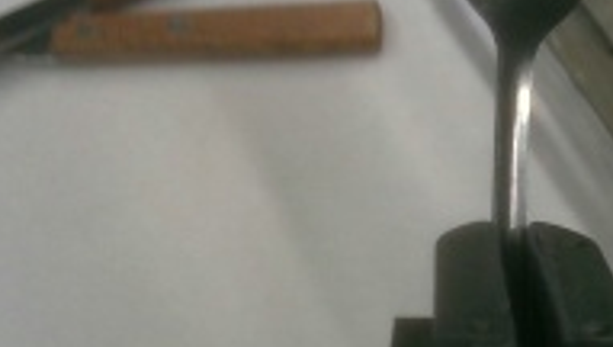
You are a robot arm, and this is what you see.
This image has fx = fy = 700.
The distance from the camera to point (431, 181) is 20.8 cm.
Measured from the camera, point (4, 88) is 23.8 cm away.
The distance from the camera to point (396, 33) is 22.7 cm.
